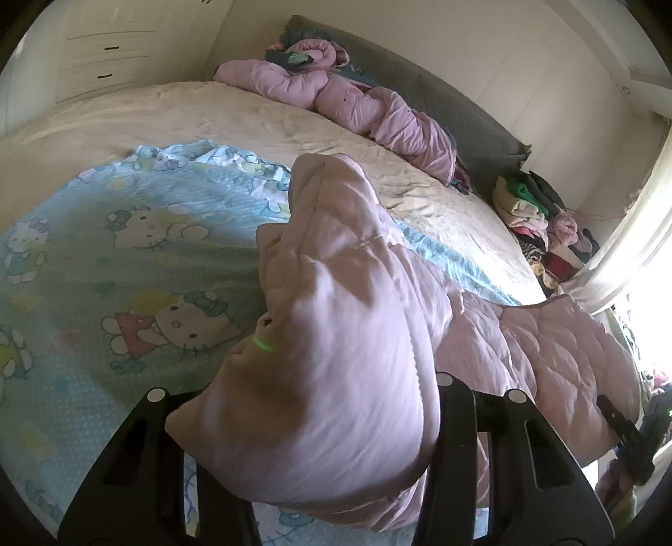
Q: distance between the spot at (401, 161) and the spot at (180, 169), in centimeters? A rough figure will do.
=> 103 cm
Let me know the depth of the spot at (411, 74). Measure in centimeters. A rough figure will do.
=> 143 cm
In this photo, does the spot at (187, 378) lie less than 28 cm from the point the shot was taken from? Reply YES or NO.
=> YES
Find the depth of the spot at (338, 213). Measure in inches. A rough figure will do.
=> 4 in
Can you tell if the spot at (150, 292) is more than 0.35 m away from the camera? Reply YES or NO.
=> NO
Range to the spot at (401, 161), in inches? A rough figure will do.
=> 44 in
